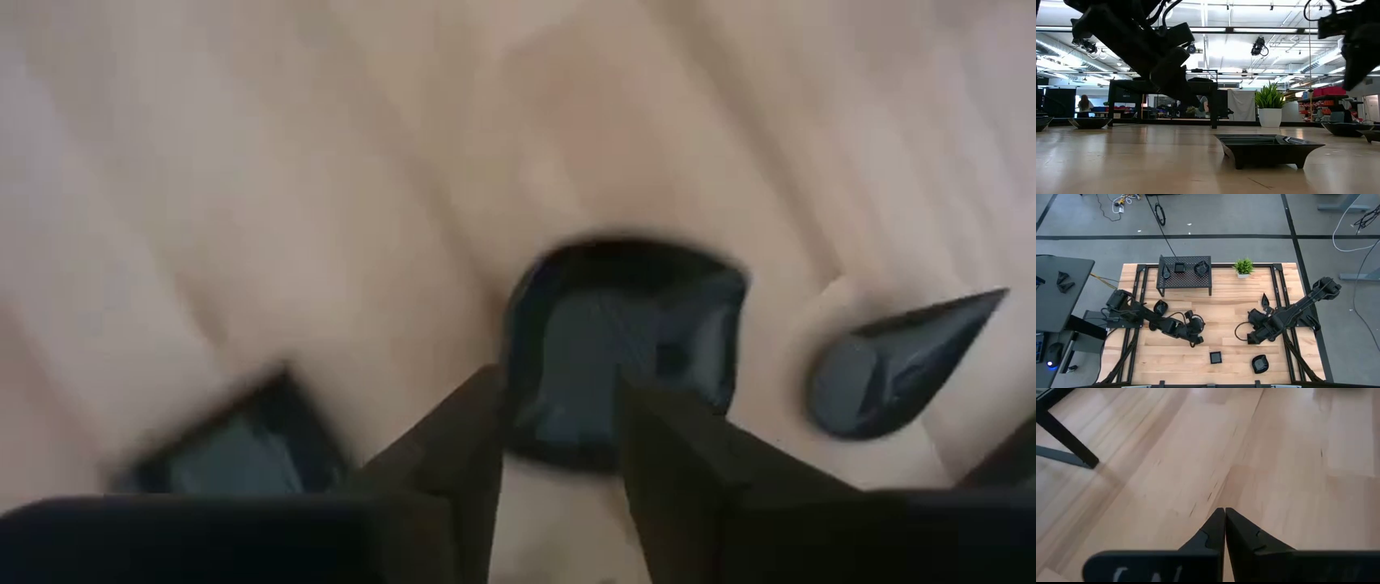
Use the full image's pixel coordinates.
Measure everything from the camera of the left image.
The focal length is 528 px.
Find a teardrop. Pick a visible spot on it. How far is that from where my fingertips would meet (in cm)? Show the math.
Where the fingertips would meet: pixel (564, 386), depth ≈ 10.9 cm
Teardrop: pixel (899, 365), depth ≈ 22.2 cm
Forward = object depth - fingertip depth = 22.2 - 10.9 = 11.3 cm
Right of the fingertips ≈ 15.4 cm
Down from the fingertips ≈ 1.1 cm
Straight-line distance = sqrt(forward^2 + right^2 + down^2) = sqrt(11.3^2 + 15.4^2 + 1.1^2) = 19.1 cm
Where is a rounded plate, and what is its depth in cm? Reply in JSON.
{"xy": [624, 350], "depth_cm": 18.1}
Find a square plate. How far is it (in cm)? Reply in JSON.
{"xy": [243, 447], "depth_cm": 16.6}
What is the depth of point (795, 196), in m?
0.226
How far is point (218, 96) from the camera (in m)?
0.175
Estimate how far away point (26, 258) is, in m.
0.163
